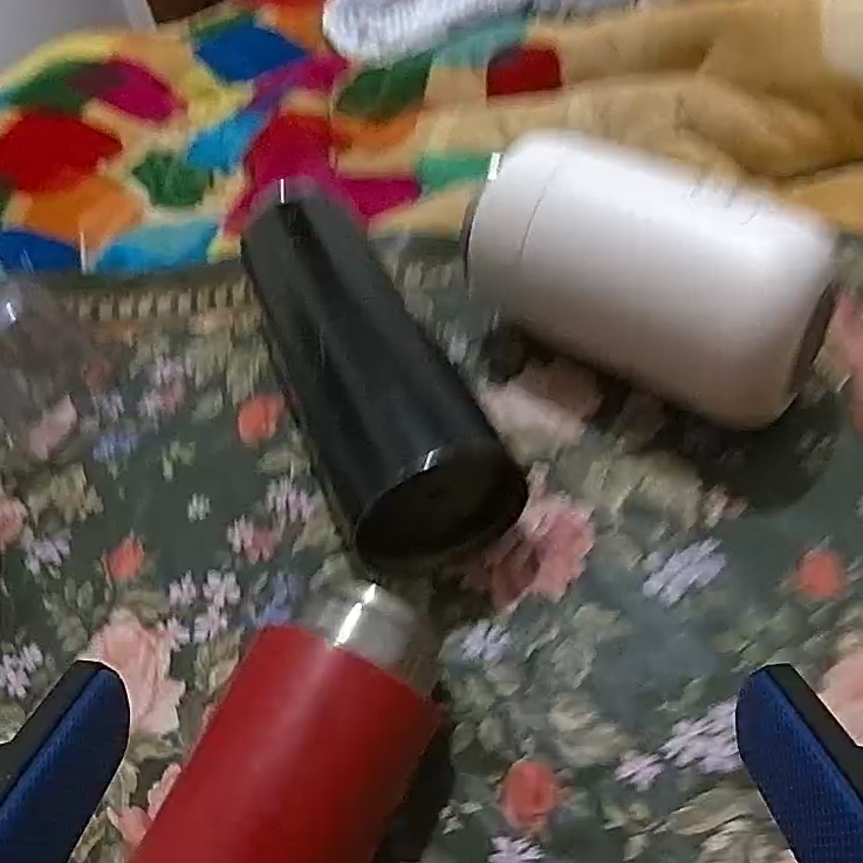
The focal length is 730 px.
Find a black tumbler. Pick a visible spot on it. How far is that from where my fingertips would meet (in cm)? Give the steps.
Where the fingertips would meet: pixel (431, 669), depth ≈ 12.9 cm
Black tumbler: pixel (412, 464), depth ≈ 20.8 cm
Forward = object depth - fingertip depth = 20.8 - 12.9 = 7.9 cm
Right of the fingertips ≈ -0.5 cm
Down from the fingertips ≈ -3.8 cm
Total distance = √(forward² + right² + down²) = √(7.9² + (-0.5)² + (-3.8)²) = 8.8 cm
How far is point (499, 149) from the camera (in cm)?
57.9
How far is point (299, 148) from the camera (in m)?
0.606
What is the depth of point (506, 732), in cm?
21.1
